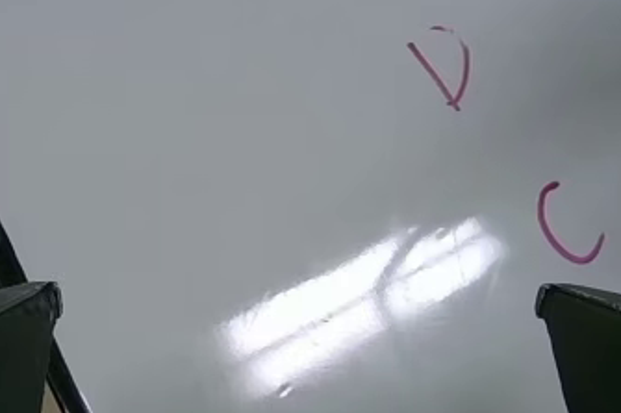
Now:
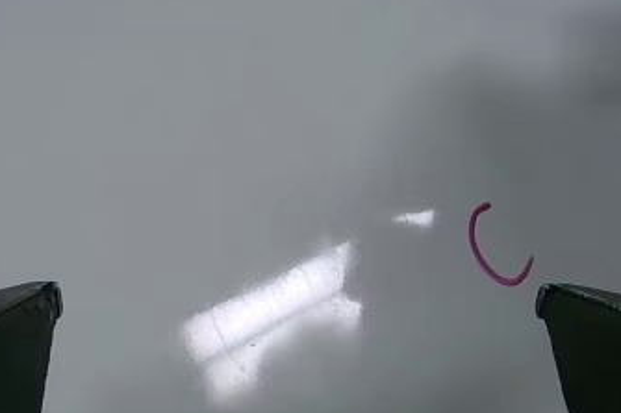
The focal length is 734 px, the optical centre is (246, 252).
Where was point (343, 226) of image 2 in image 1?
[411, 208]
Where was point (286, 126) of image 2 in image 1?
[352, 110]
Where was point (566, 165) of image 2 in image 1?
out of view
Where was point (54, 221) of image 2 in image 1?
[128, 201]
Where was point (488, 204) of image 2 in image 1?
[557, 182]
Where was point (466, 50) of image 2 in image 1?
[530, 35]
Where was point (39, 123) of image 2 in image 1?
[112, 106]
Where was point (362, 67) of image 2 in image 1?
[426, 51]
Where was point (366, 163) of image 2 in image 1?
[432, 147]
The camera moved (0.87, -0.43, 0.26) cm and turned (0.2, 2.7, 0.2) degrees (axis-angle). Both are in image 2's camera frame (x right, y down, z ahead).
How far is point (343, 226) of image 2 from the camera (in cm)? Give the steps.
Match in image 1: (411, 208)
Lens distortion: small
With the camera's turn undone = (411, 208) rotated by (-0.2, -2.7, -0.2) degrees = (375, 210)
Parallax in x = 375 − 343 = 32 px
Pixels from centre = 375 − 246 = 129 px
Depth = (focal length × move right − pixels from centre × move ahead) ÷ parallax = (734 × 0.87 − 129 × 0.26) ÷ 32 = (638.58 − 33.54) ÷ 32 = 605.04 ÷ 32 = 18.9 cm
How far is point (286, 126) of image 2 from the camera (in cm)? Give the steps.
Match in image 1: (352, 110)
Lens distortion: small
With the camera's turn undone = (352, 110) rotated by (-0.2, -2.7, -0.2) degrees = (316, 113)
Parallax in x = 316 − 286 = 30 px
Pixels from centre = 316 − 246 = 70 px
Depth = (focal length × move right − pixels from centre × move ahead) ÷ parallax = (734 × 0.87 − 70 × 0.26) ÷ 30 = (638.58 − 18.2) ÷ 30 = 620.38 ÷ 30 = 20.7 cm
